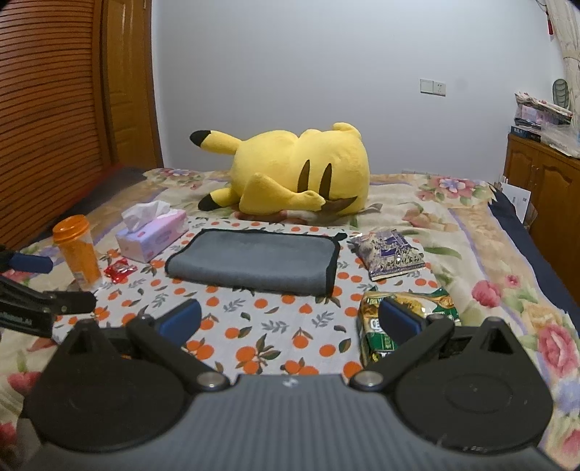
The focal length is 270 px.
- point [202, 162] z distance from camera: 6.2 feet
- camera proximity point [180, 20] vs point [118, 199]: point [118, 199]
- point [494, 162] observed depth: 4.5 feet
- point [263, 279] distance from lens: 1.4 feet
- d(point [500, 176], point [263, 279]): 6.0 feet
- point [331, 39] depth from viewpoint: 4.2 feet
- point [500, 176] range from camera: 4.6 feet
